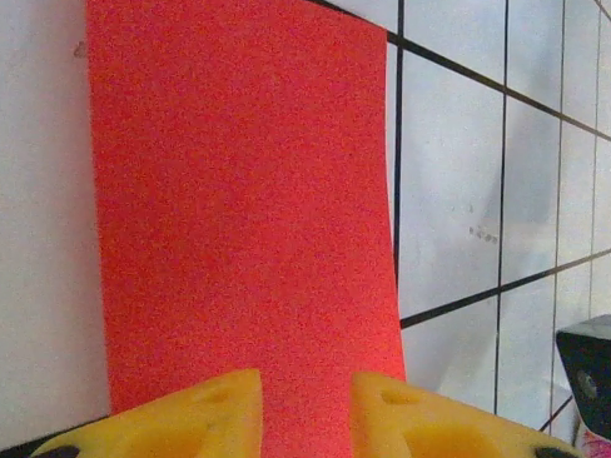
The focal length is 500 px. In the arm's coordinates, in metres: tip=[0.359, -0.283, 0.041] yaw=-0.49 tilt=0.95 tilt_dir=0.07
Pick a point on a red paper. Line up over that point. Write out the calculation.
Red paper: at (239, 91)
Going straight down, the gripper lands at: (207, 363)
Offset right in the picture: about 0.008 m
Offset up in the picture: about 0.063 m
Picture right, in the arm's axes = (cos(yaw), sin(yaw)) = (cos(-0.49), sin(-0.49)) = (0.882, -0.471)
Picture up, in the arm's axes = (-sin(yaw), cos(yaw)) = (0.471, 0.882)
Move = offset right * picture right + offset up * picture up = 0.008 * (0.882, -0.471) + 0.063 * (0.471, 0.882) = (0.037, 0.052) m
Target = tip + move = (0.359, -0.283) + (0.037, 0.052) = (0.396, -0.231) m
Length of the move = sqrt(0.037^2 + 0.052^2) = 0.064 m
Lined up before the move (within 0.02 m)? 0.064 >= 0.02, so no
